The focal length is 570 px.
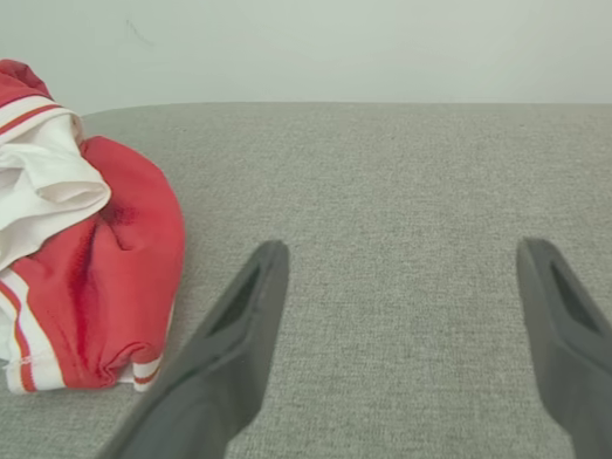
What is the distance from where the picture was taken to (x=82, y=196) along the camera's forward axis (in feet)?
0.91

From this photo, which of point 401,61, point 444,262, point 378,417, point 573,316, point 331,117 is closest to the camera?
point 573,316

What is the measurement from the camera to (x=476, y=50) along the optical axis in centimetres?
58.7

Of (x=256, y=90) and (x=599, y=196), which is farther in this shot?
(x=256, y=90)

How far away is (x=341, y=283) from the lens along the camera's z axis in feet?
0.85

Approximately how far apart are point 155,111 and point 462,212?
296mm

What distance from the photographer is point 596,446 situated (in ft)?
0.23

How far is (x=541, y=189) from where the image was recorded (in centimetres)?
30.3

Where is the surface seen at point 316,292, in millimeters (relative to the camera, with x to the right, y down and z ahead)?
(5, 28, 258)

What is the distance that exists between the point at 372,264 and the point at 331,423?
0.282 feet

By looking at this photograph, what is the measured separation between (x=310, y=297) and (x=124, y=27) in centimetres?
50.8

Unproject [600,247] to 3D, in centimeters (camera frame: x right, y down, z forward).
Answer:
(14.1, 0.9, 25.5)

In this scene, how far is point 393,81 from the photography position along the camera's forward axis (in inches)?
24.52

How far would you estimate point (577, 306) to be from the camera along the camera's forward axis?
0.290 feet

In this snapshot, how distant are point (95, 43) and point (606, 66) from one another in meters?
0.56

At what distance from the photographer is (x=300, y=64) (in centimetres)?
63.6

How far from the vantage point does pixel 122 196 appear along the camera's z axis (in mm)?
295

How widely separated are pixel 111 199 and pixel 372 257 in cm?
13.0

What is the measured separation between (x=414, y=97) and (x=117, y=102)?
0.34m

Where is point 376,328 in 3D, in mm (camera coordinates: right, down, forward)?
(29, 41, 235)

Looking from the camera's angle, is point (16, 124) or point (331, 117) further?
point (331, 117)

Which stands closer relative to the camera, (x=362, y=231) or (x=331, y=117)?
(x=362, y=231)

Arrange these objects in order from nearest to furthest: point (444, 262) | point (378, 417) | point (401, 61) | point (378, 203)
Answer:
point (378, 417), point (444, 262), point (378, 203), point (401, 61)
